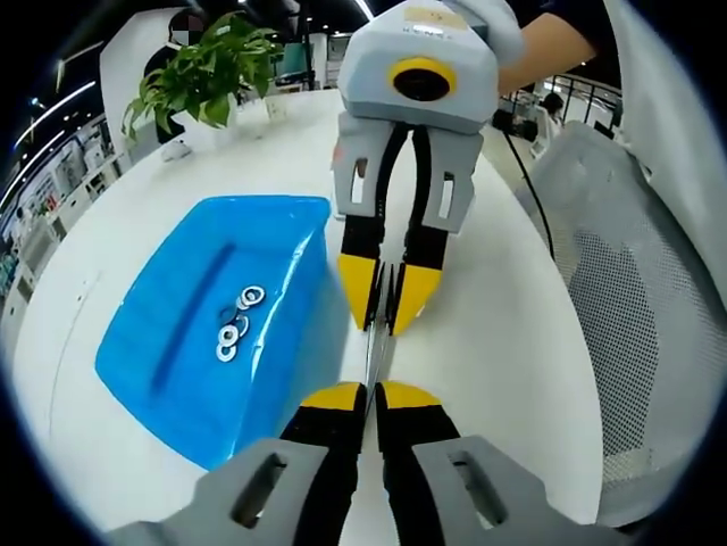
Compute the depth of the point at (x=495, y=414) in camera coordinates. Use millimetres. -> 113 mm.
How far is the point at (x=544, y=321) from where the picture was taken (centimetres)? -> 15.5 cm.
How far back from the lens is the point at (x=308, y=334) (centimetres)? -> 15.0 cm.
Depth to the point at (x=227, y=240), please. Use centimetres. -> 19.3 cm.
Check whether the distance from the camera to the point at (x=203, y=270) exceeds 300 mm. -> No.
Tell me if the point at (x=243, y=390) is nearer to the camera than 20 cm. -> Yes.
